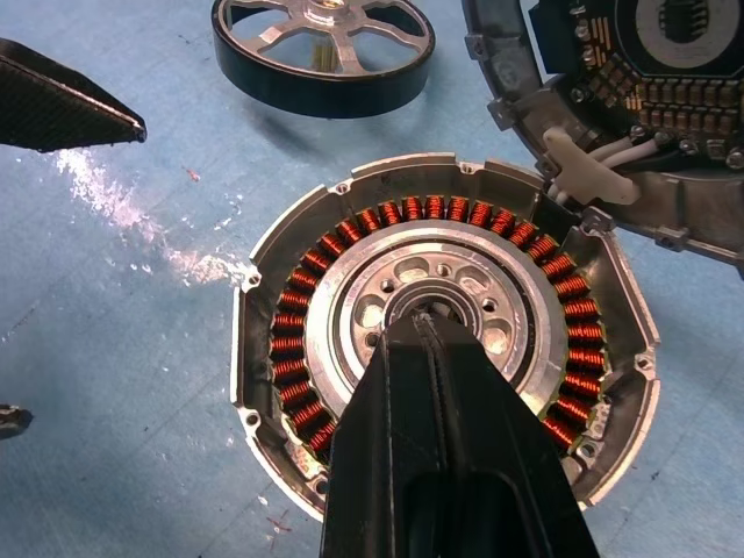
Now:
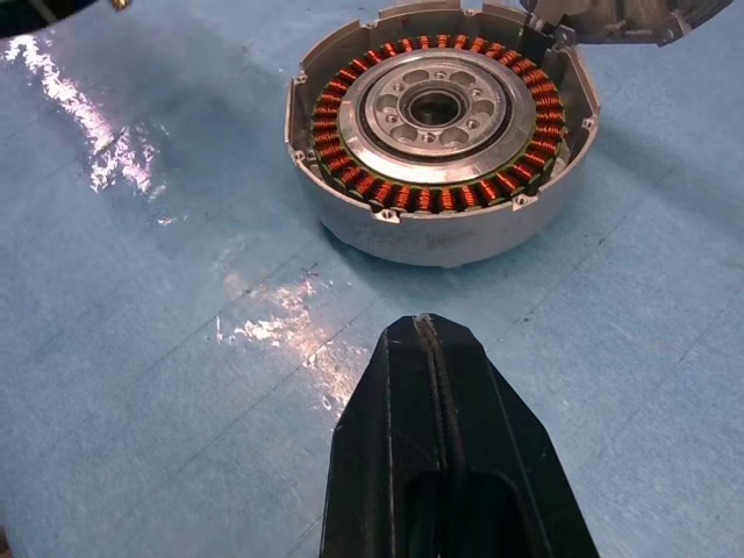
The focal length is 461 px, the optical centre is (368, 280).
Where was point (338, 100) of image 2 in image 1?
[305, 304]
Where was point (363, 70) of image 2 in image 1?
[336, 254]
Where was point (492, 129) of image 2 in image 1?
[512, 367]
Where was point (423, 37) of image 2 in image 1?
[411, 200]
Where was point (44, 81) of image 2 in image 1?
out of view
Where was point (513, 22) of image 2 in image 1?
[525, 185]
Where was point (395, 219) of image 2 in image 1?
hidden
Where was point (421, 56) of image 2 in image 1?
[409, 233]
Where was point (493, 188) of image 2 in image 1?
hidden
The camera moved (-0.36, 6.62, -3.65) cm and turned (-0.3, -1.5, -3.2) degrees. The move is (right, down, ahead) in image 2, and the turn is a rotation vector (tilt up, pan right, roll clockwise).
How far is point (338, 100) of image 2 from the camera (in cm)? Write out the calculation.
Match in image 1: (305, 304)
Lens distortion: small
With the camera's turn undone = (305, 304) rotated by (0.3, 1.5, 3.2) degrees = (316, 298)
Shift in y = 298 − 100 = 198 px
Pixels from centre = 298 − 280 = 18 px
Depth = (focal length × move down − pixels from centre × move ahead) / shift = (461 × 6.62 − 18 × (-3.65)) / 198 = (3051.82 − (-65.7)) / 198 = 3117.52 / 198 = 15.7 cm
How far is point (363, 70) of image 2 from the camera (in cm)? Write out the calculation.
Match in image 1: (336, 254)
Lens distortion: small
With the camera's turn undone = (336, 254) rotated by (0.3, 1.5, 3.2) degrees = (350, 250)
Shift in y = 250 − 70 = 180 px
Pixels from centre = 250 − 280 = -30 px
Depth = (focal length × move down − pixels from centre × move ahead) / shift = (461 × 6.62 − (-30) × (-3.65)) / 180 = (3051.82 − 109.5) / 180 = 2942.32 / 180 = 16.3 cm
